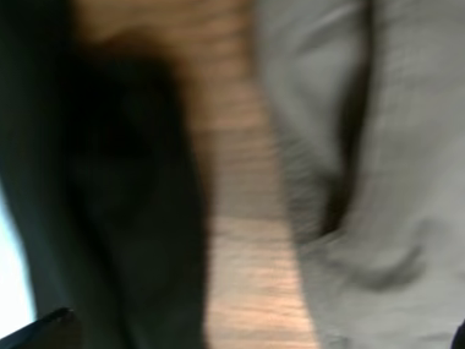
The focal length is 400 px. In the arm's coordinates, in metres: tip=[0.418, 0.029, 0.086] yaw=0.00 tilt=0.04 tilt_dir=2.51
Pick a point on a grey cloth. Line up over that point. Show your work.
Grey cloth: pixel (463, 80)
Going straight down, the gripper lands at: (276, 182)
Error right in the picture ≈ 0.072 m
Error up in the picture ≈ 0.047 m
Picture right, in the arm's axes = (cos(yaw), sin(yaw)) = (cos(0.00), sin(0.00)) = (1.000, 0.000)
Picture up, in the arm's axes = (-sin(yaw), cos(yaw)) = (0.000, 1.000)
Move = error right · picture right + error up · picture up = 0.072 · (1.000, 0.000) + 0.047 · (0.000, 1.000) = (0.072, 0.047) m
Goal = tip + move = (0.418, 0.029) + (0.072, 0.047) = (0.490, 0.076) m
Length of the move = √(0.072² + 0.047²) = 0.086 m
Lined up to begin with (within 0.02 m)? 0.086 ≥ 0.02, so no
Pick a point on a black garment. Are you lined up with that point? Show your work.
Black garment: pixel (93, 164)
Going straight down, the gripper lands at: (276, 182)
Error right in the picture ≈ -0.067 m
Error up in the picture ≈ 0.017 m
Picture right, in the arm's axes = (cos(yaw), sin(yaw)) = (cos(0.00), sin(0.00)) = (1.000, 0.000)
Picture up, in the arm's axes = (-sin(yaw), cos(yaw)) = (0.000, 1.000)
Move = error right · picture right + error up · picture up = -0.067 · (1.000, 0.000) + 0.017 · (0.000, 1.000) = (-0.067, 0.017) m
Goal = tip + move = (0.418, 0.029) + (-0.067, 0.017) = (0.351, 0.046) m
Length of the move = √((-0.067)² + 0.017²) = 0.069 m
Lined up (within 0.02 m)? 0.069 ≥ 0.02, so no
